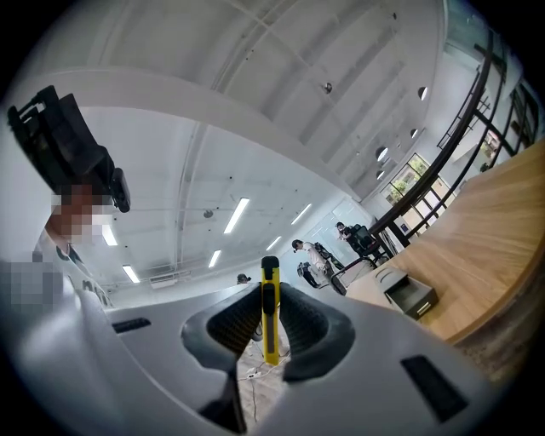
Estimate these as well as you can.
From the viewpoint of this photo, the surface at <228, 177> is 2.9 m away.
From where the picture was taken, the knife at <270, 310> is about 0.1 m away.
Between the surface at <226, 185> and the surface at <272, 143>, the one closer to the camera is the surface at <272, 143>.
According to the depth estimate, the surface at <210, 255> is 4.7 m from the camera.
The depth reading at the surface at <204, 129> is 1.6 m.
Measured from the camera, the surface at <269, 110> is 2.1 m away.
